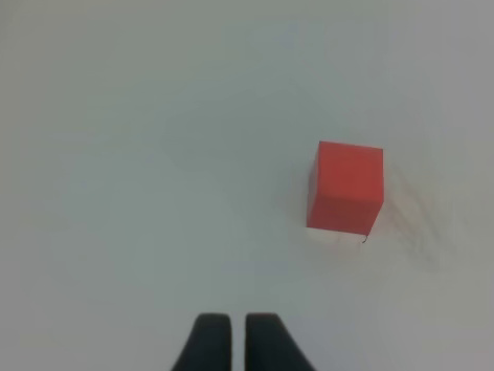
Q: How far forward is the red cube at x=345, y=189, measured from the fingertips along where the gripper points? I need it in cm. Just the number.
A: 22.9
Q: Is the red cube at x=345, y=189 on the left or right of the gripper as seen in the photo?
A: right
